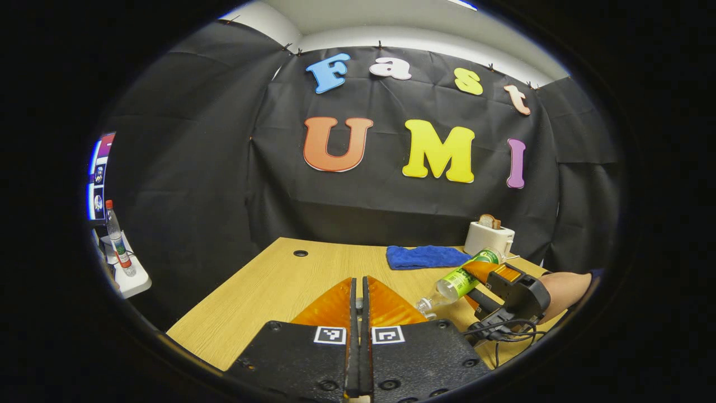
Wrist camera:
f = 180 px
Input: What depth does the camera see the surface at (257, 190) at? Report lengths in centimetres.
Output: 71.8 centimetres
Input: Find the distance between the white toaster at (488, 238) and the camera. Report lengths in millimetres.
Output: 524 millimetres
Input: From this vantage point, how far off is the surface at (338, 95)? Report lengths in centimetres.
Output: 71.6 centimetres
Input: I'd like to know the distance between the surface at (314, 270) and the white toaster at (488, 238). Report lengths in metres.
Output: 0.618 metres
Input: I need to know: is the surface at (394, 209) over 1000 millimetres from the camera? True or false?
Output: false
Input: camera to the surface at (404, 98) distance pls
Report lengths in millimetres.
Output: 674 millimetres
